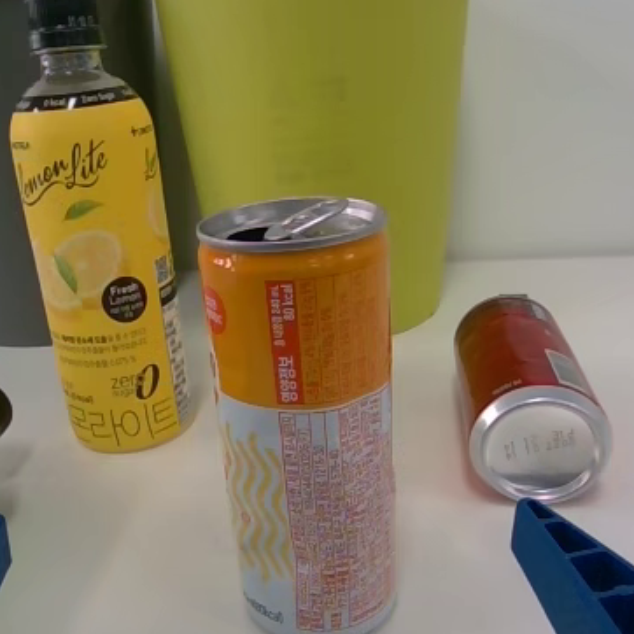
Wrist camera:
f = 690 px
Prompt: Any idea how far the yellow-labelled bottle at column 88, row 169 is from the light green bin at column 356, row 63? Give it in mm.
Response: It's about 163 mm.

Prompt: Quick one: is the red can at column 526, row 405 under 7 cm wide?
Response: Yes.

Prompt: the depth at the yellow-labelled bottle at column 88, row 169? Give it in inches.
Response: I'd say 11.2 in.

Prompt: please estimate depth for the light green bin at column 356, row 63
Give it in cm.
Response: Depth: 36.4 cm.

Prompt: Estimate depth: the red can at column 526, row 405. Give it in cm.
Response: Looks like 25.3 cm.

